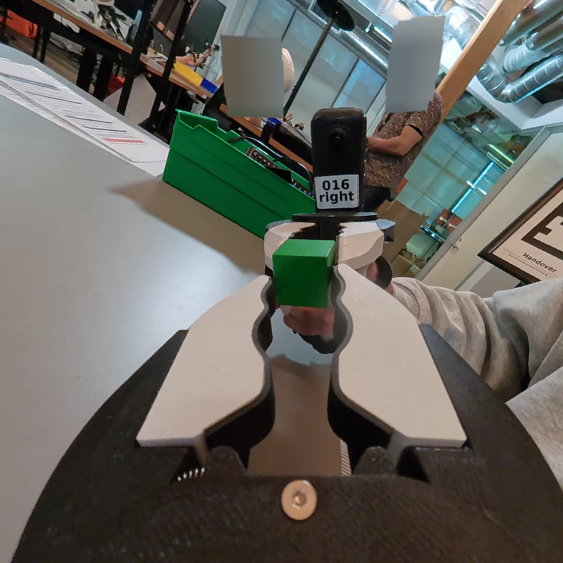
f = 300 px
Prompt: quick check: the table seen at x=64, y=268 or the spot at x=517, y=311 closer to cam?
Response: table seen at x=64, y=268

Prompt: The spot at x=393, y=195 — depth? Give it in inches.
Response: 93.5

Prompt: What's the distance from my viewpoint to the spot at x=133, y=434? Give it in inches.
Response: 2.6

